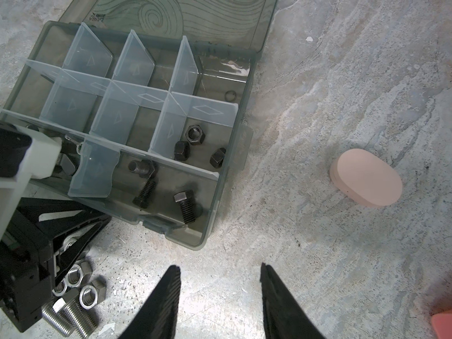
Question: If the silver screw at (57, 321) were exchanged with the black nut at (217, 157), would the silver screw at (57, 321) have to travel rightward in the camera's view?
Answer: Yes

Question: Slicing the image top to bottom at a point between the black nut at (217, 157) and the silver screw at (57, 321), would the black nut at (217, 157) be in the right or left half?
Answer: Right

